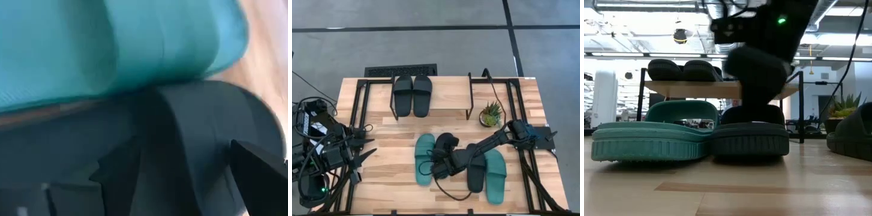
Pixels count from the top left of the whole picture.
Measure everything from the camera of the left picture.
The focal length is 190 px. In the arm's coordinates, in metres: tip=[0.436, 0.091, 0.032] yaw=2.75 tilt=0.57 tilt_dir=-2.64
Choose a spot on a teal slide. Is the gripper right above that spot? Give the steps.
Teal slide: pixel (93, 41)
Going straight down, the gripper lands at: (183, 141)
Offset right in the image ≈ -0.048 m
Offset up in the image ≈ 0.057 m
Image right, in the arm's axes = (cos(yaw), sin(yaw)) = (cos(2.75), sin(2.75)) = (-0.924, 0.382)
Image up, in the arm's axes = (-sin(yaw), cos(yaw)) = (-0.382, -0.924)
Move = offset right × image right + offset up × image up = -0.048 × (-0.924, 0.382) + 0.057 × (-0.382, -0.924) = (0.023, -0.071) m
Goal = tip + move = (0.436, 0.091) + (0.023, -0.071) = (0.459, 0.020) m
Distance to move = √(0.023² + (-0.071)²) = 0.075 m
Lined up (within 0.02 m)? 0.075 ≥ 0.02, so no
